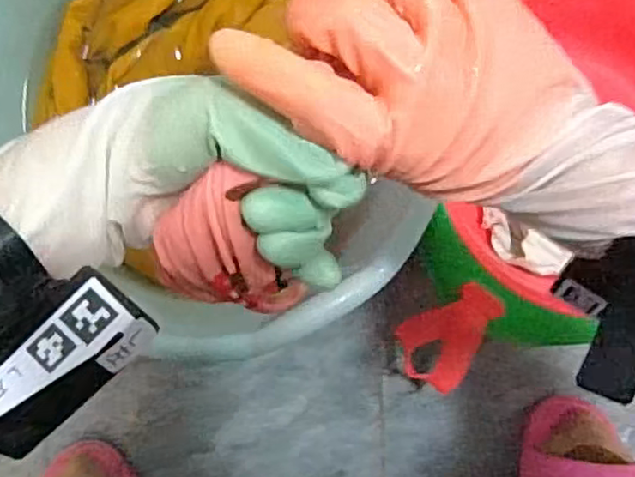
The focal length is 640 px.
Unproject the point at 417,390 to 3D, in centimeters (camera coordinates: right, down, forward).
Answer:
(9.0, 13.8, 58.1)

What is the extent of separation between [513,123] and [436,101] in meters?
0.037

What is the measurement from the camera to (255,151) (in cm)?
22.6

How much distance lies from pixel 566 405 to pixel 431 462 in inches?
5.14

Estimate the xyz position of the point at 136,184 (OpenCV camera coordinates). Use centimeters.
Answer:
(-7.0, -2.1, 24.6)

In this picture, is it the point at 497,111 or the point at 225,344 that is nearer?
the point at 497,111

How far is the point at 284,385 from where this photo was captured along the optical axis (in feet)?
1.889

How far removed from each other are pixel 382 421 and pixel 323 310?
0.680 feet

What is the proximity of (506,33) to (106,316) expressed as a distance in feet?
0.572

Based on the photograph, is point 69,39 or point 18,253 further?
point 69,39

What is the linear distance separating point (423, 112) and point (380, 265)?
0.741ft

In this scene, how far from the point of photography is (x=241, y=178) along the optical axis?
0.236 meters

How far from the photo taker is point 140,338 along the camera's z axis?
23.4 centimetres

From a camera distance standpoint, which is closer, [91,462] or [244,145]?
[244,145]

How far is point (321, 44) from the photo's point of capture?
213mm

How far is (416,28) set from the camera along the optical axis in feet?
0.718

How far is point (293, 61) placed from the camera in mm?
210

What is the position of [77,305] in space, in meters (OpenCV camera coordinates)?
(-0.085, 0.024, 0.229)

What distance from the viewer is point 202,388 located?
57.3 cm

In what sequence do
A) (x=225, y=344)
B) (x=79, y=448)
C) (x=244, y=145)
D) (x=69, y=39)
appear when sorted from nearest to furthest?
(x=244, y=145), (x=225, y=344), (x=69, y=39), (x=79, y=448)

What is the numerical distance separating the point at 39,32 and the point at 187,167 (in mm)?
310

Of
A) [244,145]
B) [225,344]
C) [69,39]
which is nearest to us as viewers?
[244,145]

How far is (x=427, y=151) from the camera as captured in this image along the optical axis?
0.744 ft
